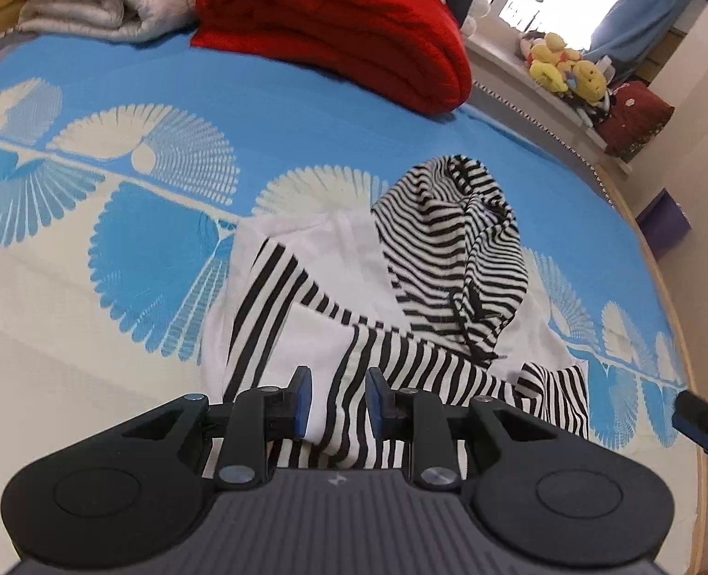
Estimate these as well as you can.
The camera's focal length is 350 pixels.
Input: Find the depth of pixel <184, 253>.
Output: 11 in
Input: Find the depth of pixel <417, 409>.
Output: 4 in
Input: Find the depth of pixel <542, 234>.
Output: 22 in
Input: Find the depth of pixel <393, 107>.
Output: 23 in
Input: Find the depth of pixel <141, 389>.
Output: 8 in
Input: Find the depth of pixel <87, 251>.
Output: 9 in
